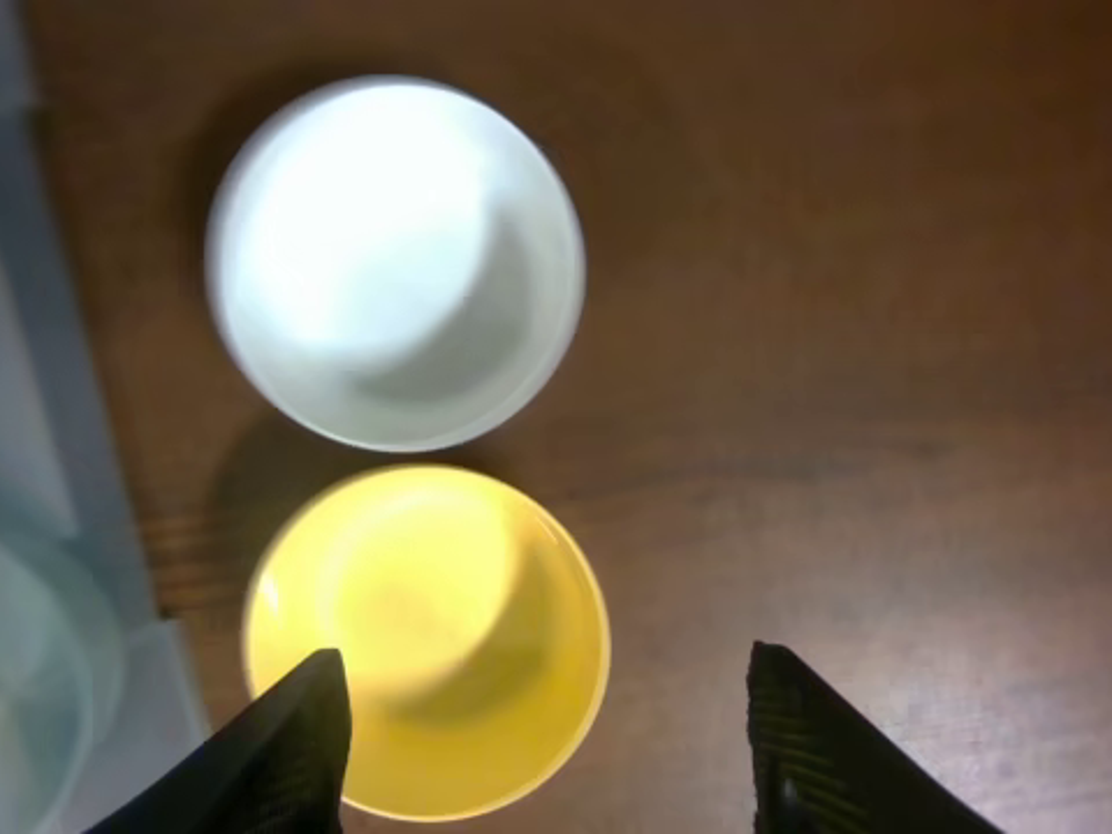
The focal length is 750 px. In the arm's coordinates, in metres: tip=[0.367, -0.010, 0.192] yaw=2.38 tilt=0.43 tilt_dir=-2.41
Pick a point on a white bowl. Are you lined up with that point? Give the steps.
White bowl: pixel (394, 242)
Where the gripper would land: (515, 511)
Error right in the image: about -0.046 m
Error up in the image: about 0.102 m
Image right, in the arm's axes = (cos(yaw), sin(yaw)) = (cos(2.38), sin(2.38)) = (-0.724, 0.690)
Image up, in the arm's axes = (-sin(yaw), cos(yaw)) = (-0.690, -0.724)
Move = error right * image right + error up * image up = -0.046 * (-0.724, 0.690) + 0.102 * (-0.690, -0.724) = (-0.037, -0.106) m
Goal = tip + move = (0.367, -0.010) + (-0.037, -0.106) = (0.330, -0.116) m
Distance to move = sqrt((-0.037)^2 + (-0.106)^2) = 0.112 m
Lined up (within 0.02 m)? 0.112 >= 0.02, so no
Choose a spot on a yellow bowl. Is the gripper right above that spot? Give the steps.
Yellow bowl: pixel (422, 575)
Where the gripper would land: (515, 511)
Error right in the image: about -0.036 m
Error up in the image: about -0.027 m
Image right, in the arm's axes = (cos(yaw), sin(yaw)) = (cos(2.38), sin(2.38)) = (-0.724, 0.690)
Image up, in the arm's axes = (-sin(yaw), cos(yaw)) = (-0.690, -0.724)
Move = error right * image right + error up * image up = -0.036 * (-0.724, 0.690) + (-0.027) * (-0.690, -0.724) = (0.045, -0.005) m
Goal = tip + move = (0.367, -0.010) + (0.045, -0.005) = (0.412, -0.015) m
Distance to move = sqrt(0.045^2 + (-0.005)^2) = 0.045 m
Lined up (within 0.02 m)? 0.045 >= 0.02, so no
